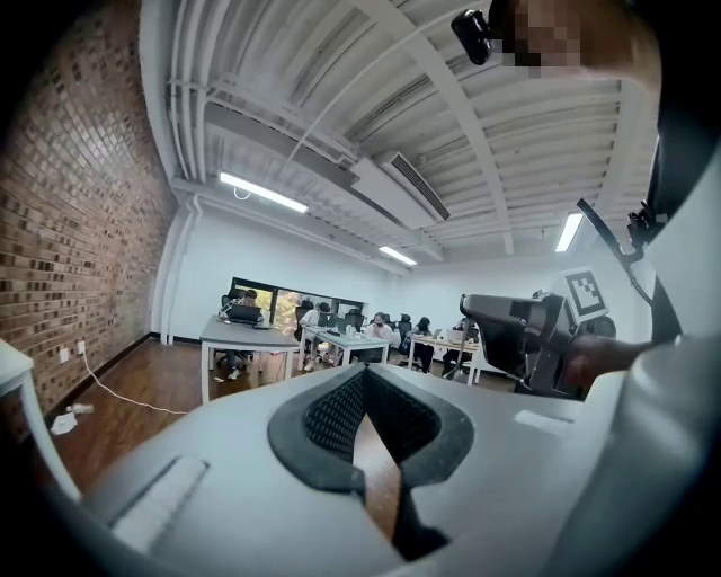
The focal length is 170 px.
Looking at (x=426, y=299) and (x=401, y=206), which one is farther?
(x=426, y=299)

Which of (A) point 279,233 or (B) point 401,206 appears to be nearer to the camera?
(B) point 401,206

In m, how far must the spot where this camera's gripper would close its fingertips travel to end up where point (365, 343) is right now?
2.04

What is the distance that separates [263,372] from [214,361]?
78.1 centimetres

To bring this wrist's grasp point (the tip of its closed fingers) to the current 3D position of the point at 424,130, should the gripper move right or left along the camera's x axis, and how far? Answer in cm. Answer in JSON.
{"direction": "right", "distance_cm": 62.6}

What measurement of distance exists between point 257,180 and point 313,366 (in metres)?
3.44

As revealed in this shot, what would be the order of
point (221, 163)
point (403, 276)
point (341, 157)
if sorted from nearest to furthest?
point (341, 157) → point (221, 163) → point (403, 276)

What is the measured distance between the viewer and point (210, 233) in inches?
95.14

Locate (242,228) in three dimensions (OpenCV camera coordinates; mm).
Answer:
(-2319, -1048, 2831)

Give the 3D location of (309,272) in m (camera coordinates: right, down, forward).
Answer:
(-1.237, -0.235, 3.855)

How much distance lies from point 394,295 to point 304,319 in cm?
302.3

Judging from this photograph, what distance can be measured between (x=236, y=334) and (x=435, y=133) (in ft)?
9.11

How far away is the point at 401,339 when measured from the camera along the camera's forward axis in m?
3.50

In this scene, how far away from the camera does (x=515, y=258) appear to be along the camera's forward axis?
3.08 metres

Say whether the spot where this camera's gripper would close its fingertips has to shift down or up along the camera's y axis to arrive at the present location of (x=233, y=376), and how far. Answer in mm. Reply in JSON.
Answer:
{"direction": "down", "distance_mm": 1155}

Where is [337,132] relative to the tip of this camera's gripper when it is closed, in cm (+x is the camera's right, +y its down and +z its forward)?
(-27.1, -163.0, 133.2)

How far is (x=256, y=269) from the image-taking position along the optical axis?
10.003ft

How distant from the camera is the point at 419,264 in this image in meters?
4.80

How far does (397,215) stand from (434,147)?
1.14 metres

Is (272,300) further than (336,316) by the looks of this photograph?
Yes

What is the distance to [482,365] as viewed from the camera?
3.18 metres

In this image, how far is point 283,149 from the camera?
1556mm

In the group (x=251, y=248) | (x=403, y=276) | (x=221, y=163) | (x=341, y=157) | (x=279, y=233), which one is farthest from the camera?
(x=403, y=276)

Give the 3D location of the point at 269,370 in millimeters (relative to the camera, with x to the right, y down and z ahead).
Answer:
(-1452, 1383, 2310)

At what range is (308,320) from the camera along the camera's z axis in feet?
10.09

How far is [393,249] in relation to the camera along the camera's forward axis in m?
3.41

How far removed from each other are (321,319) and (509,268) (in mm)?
4110
